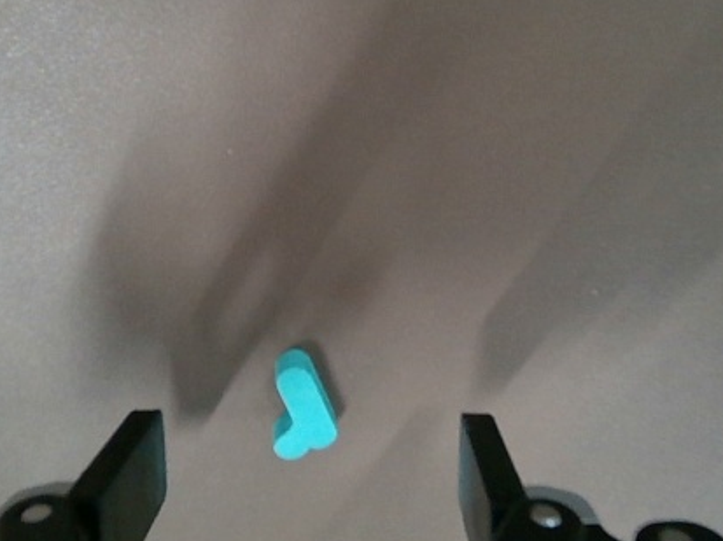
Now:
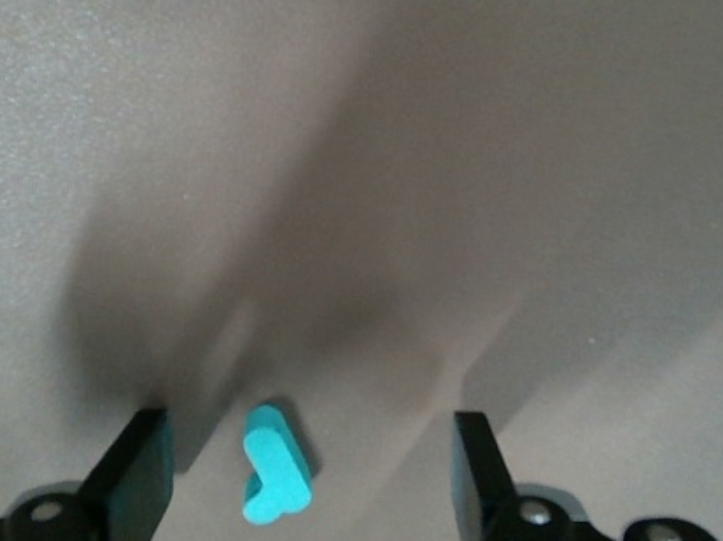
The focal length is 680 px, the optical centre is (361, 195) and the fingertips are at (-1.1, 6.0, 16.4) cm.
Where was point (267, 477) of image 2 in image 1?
[297, 415]
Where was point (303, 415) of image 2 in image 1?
[330, 358]
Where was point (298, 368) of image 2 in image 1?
[324, 313]
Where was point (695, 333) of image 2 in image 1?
[687, 286]
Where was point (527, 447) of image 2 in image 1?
[534, 391]
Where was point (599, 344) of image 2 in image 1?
[601, 295]
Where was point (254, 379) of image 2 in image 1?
[283, 321]
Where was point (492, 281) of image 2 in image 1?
[505, 235]
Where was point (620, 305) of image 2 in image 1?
[621, 259]
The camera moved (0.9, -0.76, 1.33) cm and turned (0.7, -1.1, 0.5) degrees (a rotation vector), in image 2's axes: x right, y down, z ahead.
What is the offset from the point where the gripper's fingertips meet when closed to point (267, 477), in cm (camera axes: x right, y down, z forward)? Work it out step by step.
Match in image 1: (297, 415)
Lens distortion: small
Corrected for the turn = (297, 415) rotated by (-0.7, 1.1, -0.5) degrees = (312, 424)
Shift in y = 424 - 477 = -53 px
Pixels from centre = 424 - 195 = 229 px
Depth = (focal length * move down - pixels from centre * move ahead) / shift = (680 * (-0.76) - 229 * 1.33) / (-53) = (-516.8 - 304.57) / (-53) = -821.37 / (-53) = 15.5 cm
Right of the camera = (x - centre x) * depth / focal length = (267 - 361) * 15.5 / 680 = -2.1 cm
Down from the camera = (y - centre y) * depth / focal length = (477 - 195) * 15.5 / 680 = 6.4 cm
Offset = (right, down, depth) - fingertips = (-2.1, 6.4, 15.5) - (-1.1, 6.0, 16.4) = (-1.0, 0.4, -0.9) cm
Between the fingers? yes
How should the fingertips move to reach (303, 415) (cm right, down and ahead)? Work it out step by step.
Match in image 1: (330, 358)
Lens distortion: small
Corrected for the turn = (330, 358) rotated by (-0.7, 1.1, -0.5) degrees = (344, 367)
Shift in y = 367 - 415 = -48 px
Pixels from centre = 367 - 195 = 172 px
Depth = (focal length * move down - pixels from centre * move ahead) / shift = (680 * (-0.76) - 172 * 1.33) / (-48) = (-516.8 - 228.76) / (-48) = -745.56 / (-48) = 15.5 cm
Right of the camera = (x - centre x) * depth / focal length = (303 - 361) * 15.5 / 680 = -1.3 cm
Down from the camera = (y - centre y) * depth / focal length = (415 - 195) * 15.5 / 680 = 5.0 cm
Offset = (right, down, depth) - fingertips = (-1.3, 5.0, 15.5) - (-1.1, 6.0, 16.4) = (-0.2, -1.0, -0.9) cm
Between the fingers? maybe
